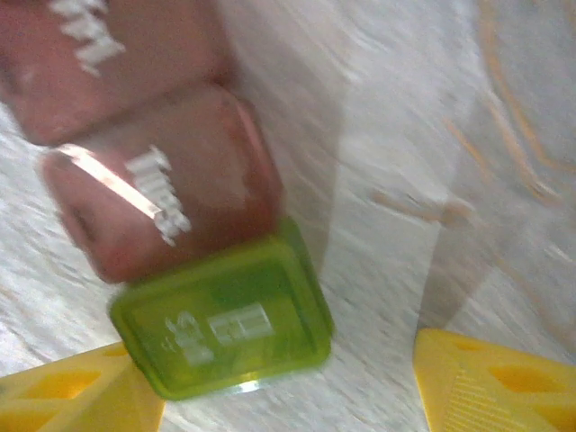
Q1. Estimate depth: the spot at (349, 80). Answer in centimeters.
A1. I'd estimate 7.6 centimeters.

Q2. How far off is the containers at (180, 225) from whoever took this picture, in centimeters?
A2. The containers at (180, 225) sits about 6.3 centimeters away.

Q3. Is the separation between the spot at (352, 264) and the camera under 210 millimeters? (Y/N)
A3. Y.

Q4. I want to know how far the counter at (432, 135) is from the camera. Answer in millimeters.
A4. Roughly 78 millimeters from the viewpoint.

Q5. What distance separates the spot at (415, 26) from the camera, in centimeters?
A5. It's about 7.2 centimeters away.

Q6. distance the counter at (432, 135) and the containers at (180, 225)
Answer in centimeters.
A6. ~5.7 centimeters

